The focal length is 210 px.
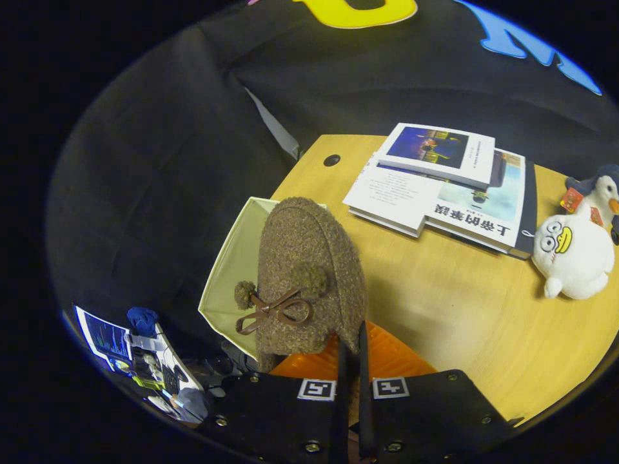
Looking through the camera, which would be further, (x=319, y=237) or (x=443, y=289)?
(x=443, y=289)

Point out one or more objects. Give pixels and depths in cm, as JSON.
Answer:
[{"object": "pale storage box", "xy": [229, 283], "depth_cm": 42.3}, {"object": "counter", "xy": [451, 303], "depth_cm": 29.5}]

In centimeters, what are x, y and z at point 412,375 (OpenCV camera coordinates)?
(3.9, 7.0, 6.1)

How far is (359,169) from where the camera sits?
22.79 inches

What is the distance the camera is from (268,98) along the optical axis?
778 millimetres

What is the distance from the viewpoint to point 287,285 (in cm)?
12.9

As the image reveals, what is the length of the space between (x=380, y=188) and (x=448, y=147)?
0.605 feet

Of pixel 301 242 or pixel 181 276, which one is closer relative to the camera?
pixel 301 242

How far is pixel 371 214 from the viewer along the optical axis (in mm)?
394

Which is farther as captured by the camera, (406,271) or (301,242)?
(406,271)

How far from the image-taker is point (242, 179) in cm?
102.3

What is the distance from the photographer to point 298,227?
0.487 ft

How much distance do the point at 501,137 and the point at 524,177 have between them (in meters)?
0.20

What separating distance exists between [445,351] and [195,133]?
3.874 feet

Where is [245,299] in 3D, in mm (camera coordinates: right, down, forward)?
(-49, 55, 142)

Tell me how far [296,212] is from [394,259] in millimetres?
311

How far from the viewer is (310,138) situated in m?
0.92

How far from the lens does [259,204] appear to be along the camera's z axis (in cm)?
44.5
